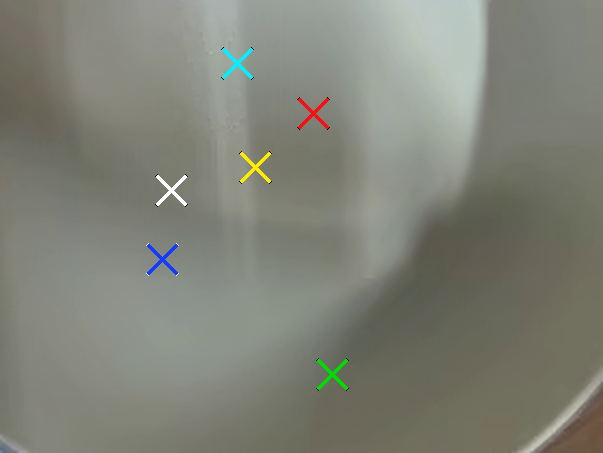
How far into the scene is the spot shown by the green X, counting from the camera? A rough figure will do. ~0.19 metres
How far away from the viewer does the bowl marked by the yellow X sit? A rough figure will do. ~0.19 metres
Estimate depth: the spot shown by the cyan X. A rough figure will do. ~0.18 metres
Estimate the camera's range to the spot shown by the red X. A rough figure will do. ~0.18 metres
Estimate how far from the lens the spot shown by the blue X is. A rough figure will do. ~0.21 metres
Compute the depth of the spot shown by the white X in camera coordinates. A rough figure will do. ~0.20 metres
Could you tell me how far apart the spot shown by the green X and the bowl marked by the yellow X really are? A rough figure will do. ~0.06 metres
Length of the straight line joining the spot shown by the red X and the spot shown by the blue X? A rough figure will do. ~0.06 metres
